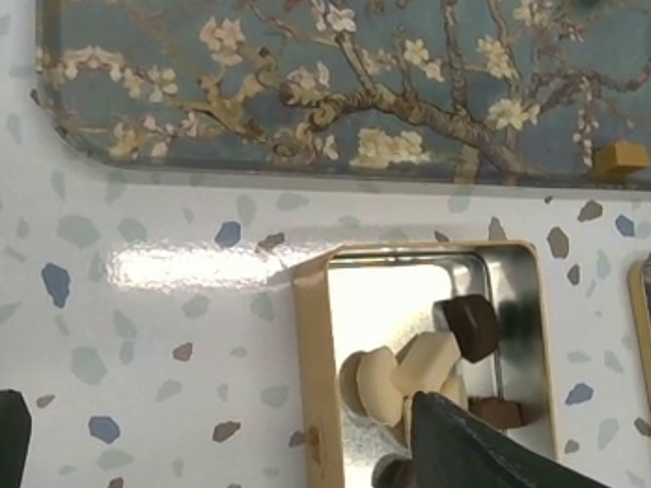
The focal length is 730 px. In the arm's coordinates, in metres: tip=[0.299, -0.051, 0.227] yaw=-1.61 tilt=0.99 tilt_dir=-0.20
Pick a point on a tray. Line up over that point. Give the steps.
Tray: at (424, 45)
Where the gripper would land: (131, 388)
Error right in the picture ≈ 0.157 m
Error up in the picture ≈ 0.190 m
Picture right, in the arm's axes = (cos(yaw), sin(yaw)) = (cos(-1.61), sin(-1.61)) = (-0.039, -0.999)
Picture up, in the arm's axes = (-sin(yaw), cos(yaw)) = (0.999, -0.039)
Move = error right × picture right + error up × picture up = 0.157 × (-0.039, -0.999) + 0.190 × (0.999, -0.039) = (0.184, -0.164) m
Goal = tip + move = (0.299, -0.051) + (0.184, -0.164) = (0.483, -0.215) m
Length of the move = √(0.184² + (-0.164)²) = 0.246 m
Already lined up (within 0.02 m)? 0.246 ≥ 0.02, so no
